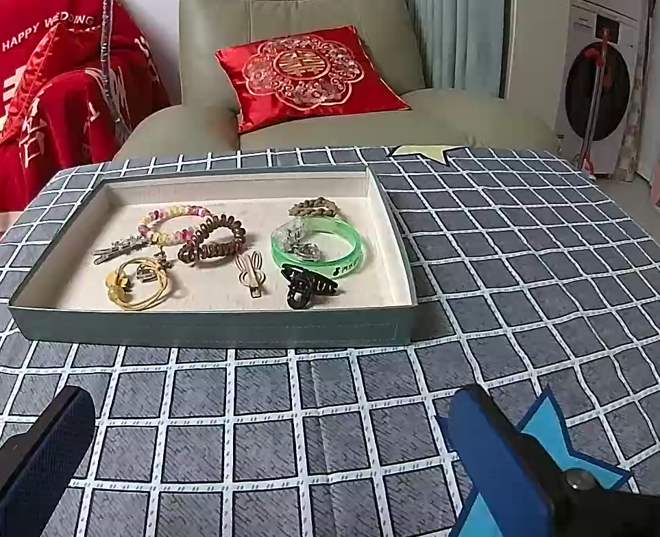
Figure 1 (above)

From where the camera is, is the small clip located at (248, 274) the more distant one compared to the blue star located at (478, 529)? Yes.
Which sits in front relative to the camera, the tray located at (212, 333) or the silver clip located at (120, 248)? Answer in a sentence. From the camera's viewpoint, the closer of the tray located at (212, 333) and the silver clip located at (120, 248) is the tray.
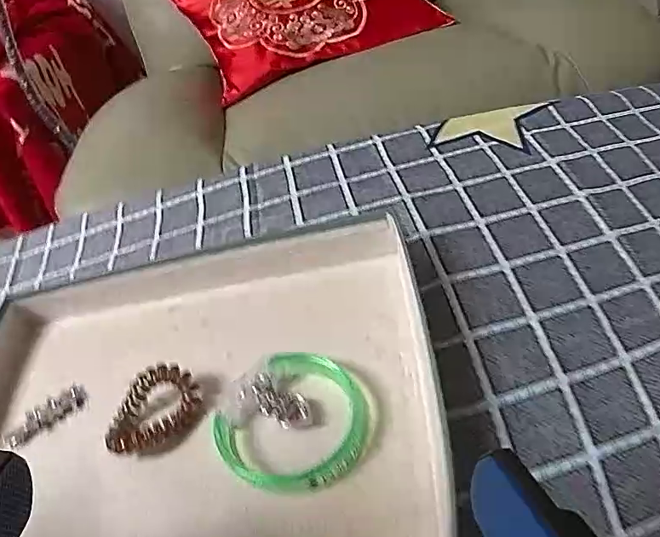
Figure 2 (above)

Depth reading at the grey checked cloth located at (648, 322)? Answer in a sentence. From where the picture was taken, the grey checked cloth located at (648, 322) is about 253 mm away.
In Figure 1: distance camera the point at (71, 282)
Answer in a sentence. From the lens, the point at (71, 282) is about 310 mm away.
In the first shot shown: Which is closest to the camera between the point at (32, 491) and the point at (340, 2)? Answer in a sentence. Of the point at (32, 491) and the point at (340, 2), the shallower in depth is the point at (32, 491).
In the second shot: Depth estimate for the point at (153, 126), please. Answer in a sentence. From where the picture was taken, the point at (153, 126) is about 720 mm away.
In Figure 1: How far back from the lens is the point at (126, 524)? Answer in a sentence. Measured from the camera, the point at (126, 524) is 166 mm away.
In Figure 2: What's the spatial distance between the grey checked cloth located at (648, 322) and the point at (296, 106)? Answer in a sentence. The grey checked cloth located at (648, 322) and the point at (296, 106) are 574 mm apart.
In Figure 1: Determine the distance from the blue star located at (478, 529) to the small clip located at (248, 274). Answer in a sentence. A straight line from the blue star located at (478, 529) to the small clip located at (248, 274) would be 242 mm long.
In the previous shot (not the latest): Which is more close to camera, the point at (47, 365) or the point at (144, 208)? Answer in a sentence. Of the point at (47, 365) and the point at (144, 208), the camera is closer to the point at (47, 365).
